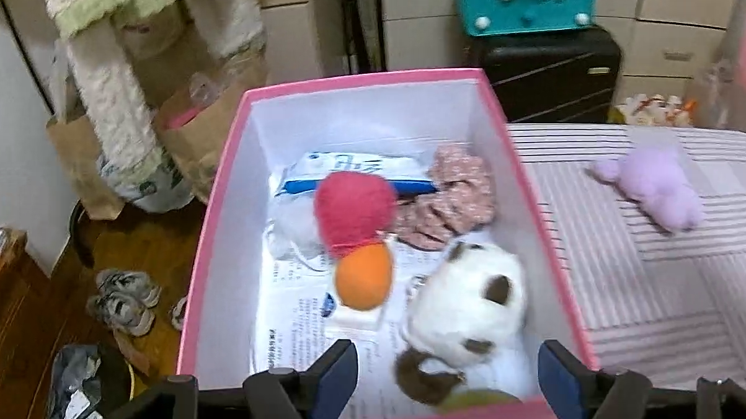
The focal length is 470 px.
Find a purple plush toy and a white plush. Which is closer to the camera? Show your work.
Purple plush toy: pixel (649, 176), depth ≈ 40.9 cm
White plush: pixel (449, 310), depth ≈ 27.9 cm
Comparison: 27.9 < 40.9
Answer: white plush
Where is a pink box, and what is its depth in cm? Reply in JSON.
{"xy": [398, 111], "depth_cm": 39.5}
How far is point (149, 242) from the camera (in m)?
1.22
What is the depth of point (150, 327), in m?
1.04
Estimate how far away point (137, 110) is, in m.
0.70
